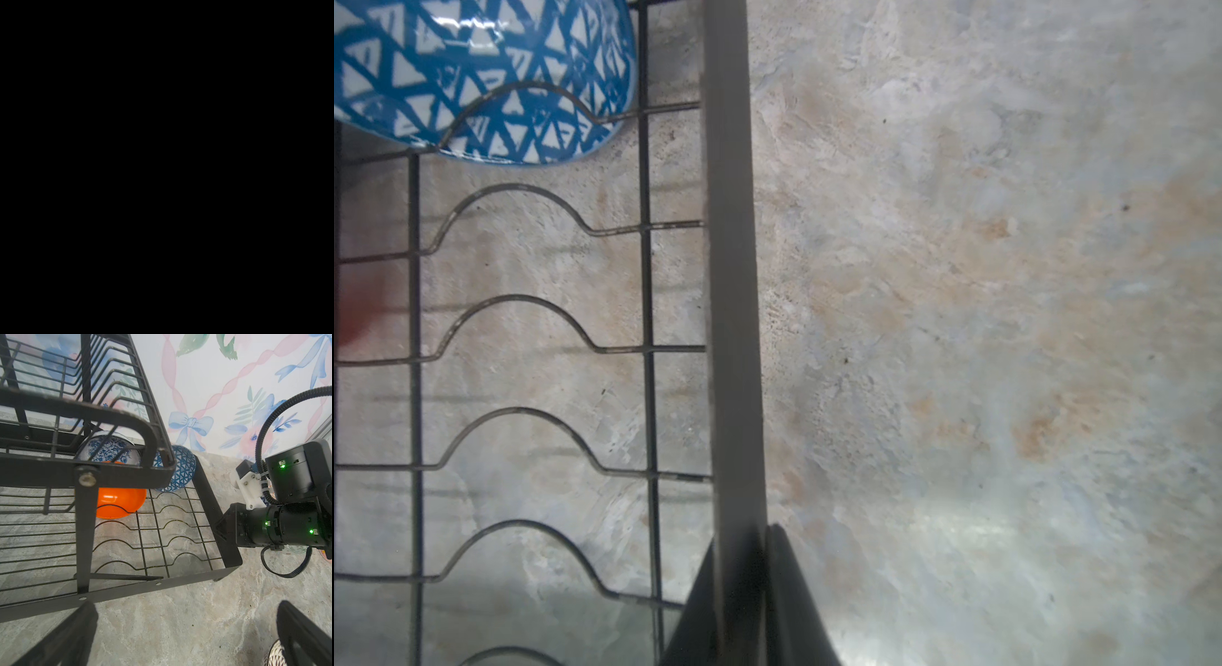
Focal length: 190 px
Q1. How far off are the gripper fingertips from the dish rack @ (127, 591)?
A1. 212 millimeters

